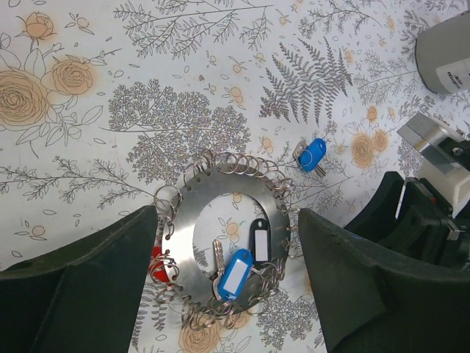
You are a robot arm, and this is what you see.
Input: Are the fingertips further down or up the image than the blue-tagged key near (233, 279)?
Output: up
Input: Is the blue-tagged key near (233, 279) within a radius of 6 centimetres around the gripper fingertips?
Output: no
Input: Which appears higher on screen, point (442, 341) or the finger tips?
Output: the finger tips
